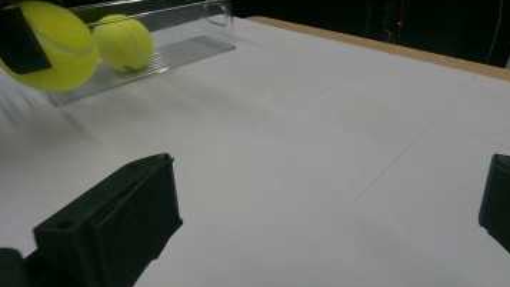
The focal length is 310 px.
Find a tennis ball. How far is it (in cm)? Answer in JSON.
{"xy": [62, 32], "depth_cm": 22.5}
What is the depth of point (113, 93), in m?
0.35
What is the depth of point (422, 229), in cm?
19.4
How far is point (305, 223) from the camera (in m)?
0.20
